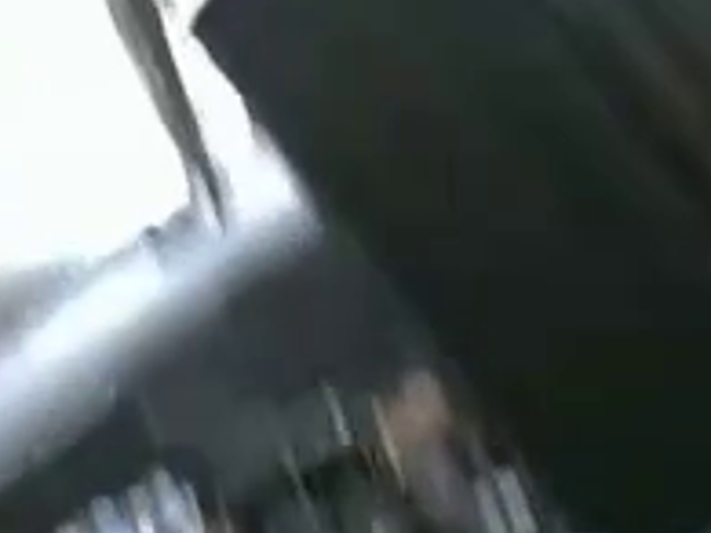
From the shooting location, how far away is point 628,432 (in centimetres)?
160.9

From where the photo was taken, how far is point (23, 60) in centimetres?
352.2

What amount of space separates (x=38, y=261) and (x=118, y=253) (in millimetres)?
263

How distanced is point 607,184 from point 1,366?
8.515 ft

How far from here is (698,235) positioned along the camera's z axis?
154.3 centimetres

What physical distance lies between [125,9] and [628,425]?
225.2 centimetres

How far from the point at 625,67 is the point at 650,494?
0.54 metres

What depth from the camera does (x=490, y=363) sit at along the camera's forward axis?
5.513ft

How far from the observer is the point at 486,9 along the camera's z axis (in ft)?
5.35

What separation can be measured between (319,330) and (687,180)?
2338 millimetres

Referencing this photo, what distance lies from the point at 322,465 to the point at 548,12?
1063 millimetres

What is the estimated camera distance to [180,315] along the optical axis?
3855 mm

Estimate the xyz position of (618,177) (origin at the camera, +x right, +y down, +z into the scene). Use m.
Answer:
(0.317, -0.106, 1.580)

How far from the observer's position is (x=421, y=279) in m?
1.72

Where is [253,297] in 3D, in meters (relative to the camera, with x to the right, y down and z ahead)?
(-0.347, 0.105, 3.941)

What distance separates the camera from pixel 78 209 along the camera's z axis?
382.1 cm

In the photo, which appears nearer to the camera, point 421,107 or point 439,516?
point 439,516

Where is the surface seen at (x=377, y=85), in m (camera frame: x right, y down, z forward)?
(0.022, -0.248, 1.727)

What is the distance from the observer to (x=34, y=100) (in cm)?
367.9
